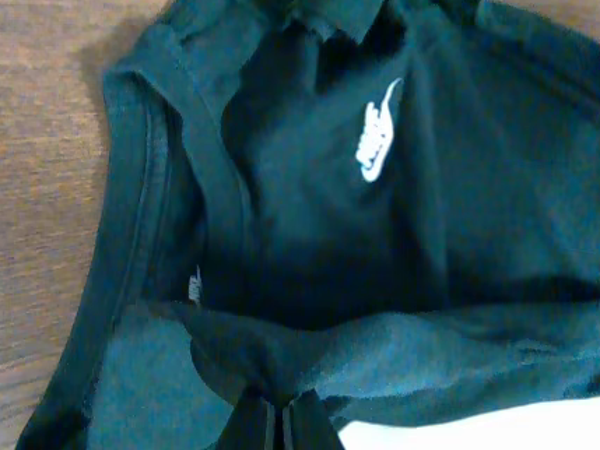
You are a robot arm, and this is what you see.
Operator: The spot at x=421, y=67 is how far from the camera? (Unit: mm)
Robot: 250 mm
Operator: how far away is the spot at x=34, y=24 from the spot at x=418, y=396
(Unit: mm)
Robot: 241 mm
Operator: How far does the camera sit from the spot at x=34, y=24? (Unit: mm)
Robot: 171 mm
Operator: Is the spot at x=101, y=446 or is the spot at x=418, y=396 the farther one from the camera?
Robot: the spot at x=418, y=396
